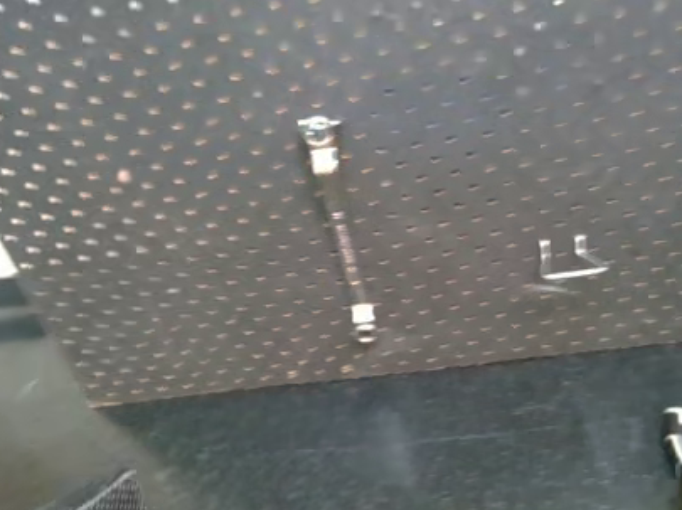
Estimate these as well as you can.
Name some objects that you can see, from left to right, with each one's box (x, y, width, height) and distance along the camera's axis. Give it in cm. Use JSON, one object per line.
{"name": "silver wrench", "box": [298, 116, 79, 229], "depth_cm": 38.3}
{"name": "metal pegboard hook", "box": [539, 234, 71, 47], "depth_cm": 43.6}

